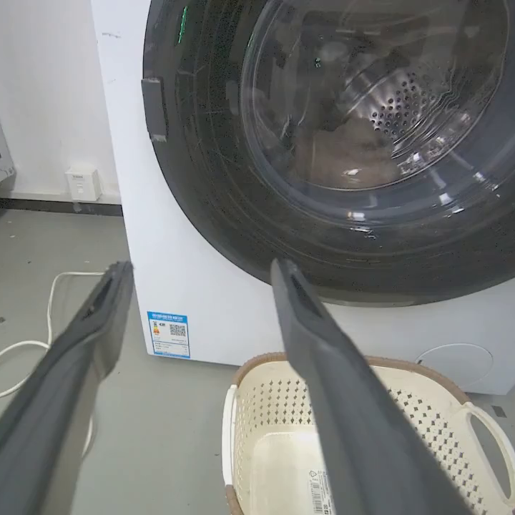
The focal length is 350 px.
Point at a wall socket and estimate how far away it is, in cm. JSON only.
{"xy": [81, 183], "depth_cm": 109.8}
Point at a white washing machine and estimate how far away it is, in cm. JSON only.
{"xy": [209, 335], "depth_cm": 58.6}
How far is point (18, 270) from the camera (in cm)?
93.5
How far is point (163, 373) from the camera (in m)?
0.65
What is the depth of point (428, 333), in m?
0.50
